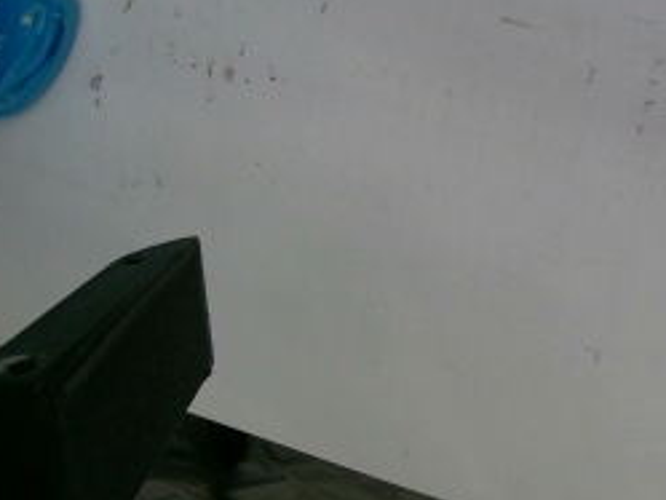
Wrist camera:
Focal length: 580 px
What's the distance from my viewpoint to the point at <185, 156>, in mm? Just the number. 309
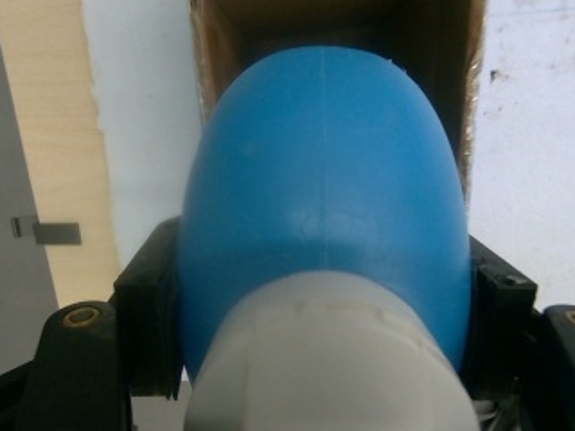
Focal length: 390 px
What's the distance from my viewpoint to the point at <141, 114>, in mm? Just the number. 308
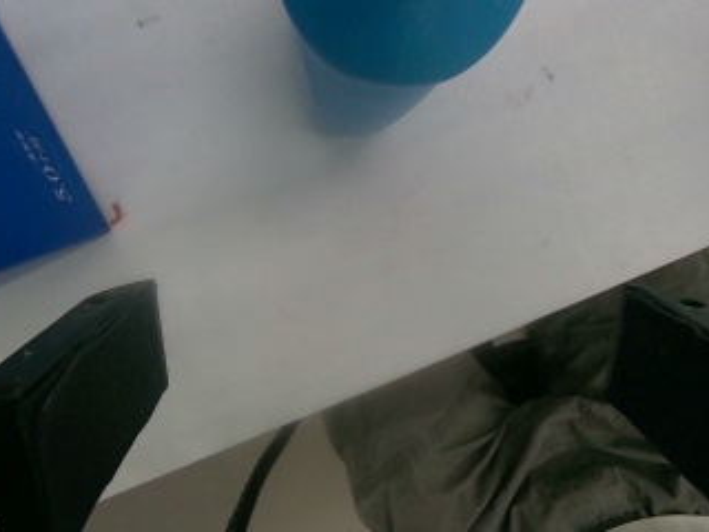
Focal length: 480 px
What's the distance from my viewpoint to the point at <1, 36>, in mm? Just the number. 214
